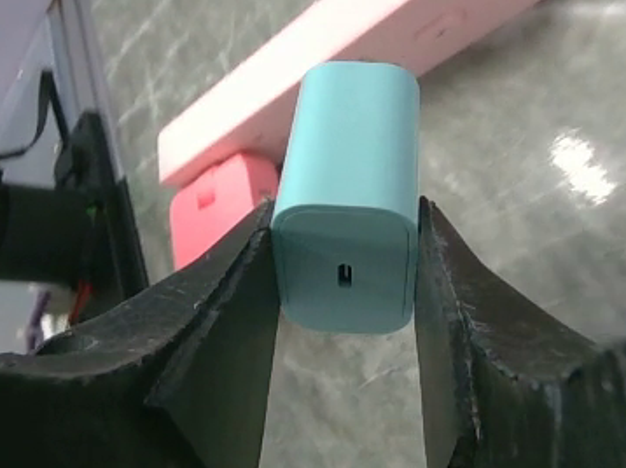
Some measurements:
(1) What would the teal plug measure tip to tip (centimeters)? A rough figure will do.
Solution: About 6 centimeters.
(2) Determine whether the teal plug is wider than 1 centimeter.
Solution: Yes.
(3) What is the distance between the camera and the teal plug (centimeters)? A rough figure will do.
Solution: About 12 centimeters.
